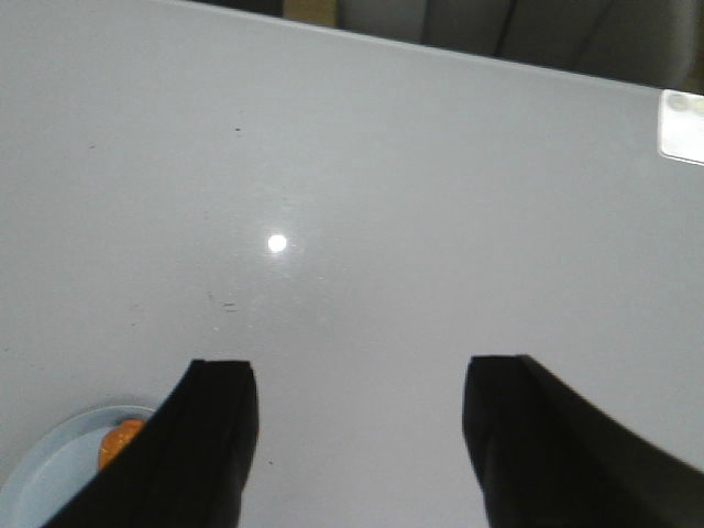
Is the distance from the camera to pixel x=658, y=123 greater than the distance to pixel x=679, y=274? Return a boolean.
True
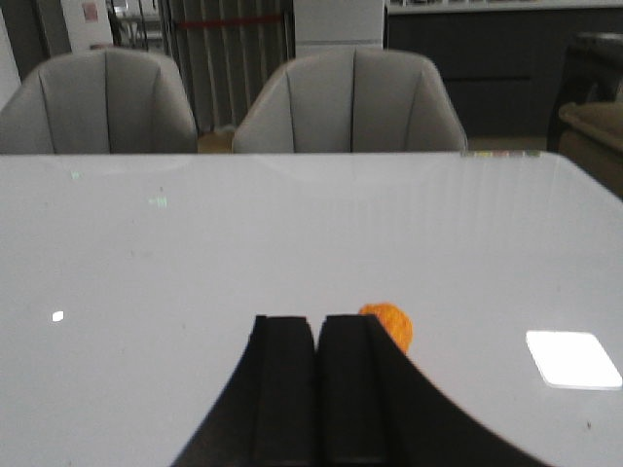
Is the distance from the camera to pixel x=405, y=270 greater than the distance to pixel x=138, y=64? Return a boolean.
False
